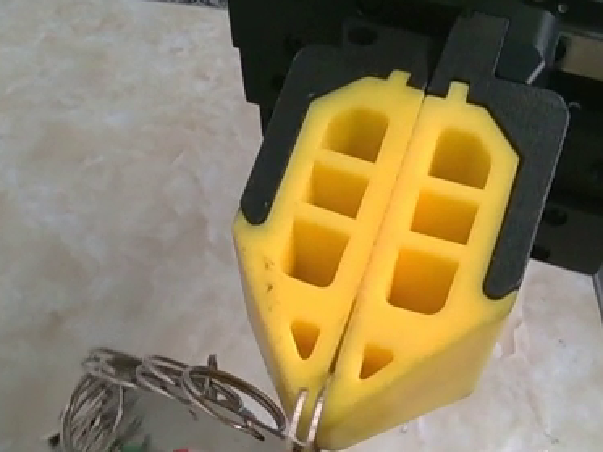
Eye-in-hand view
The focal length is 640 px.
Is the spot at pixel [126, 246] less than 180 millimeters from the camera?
no
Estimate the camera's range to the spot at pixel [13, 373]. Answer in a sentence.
It's roughly 382 millimeters from the lens.
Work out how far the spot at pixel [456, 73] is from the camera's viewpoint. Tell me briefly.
Roughly 115 millimeters from the viewpoint.
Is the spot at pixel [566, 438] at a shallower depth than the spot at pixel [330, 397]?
no
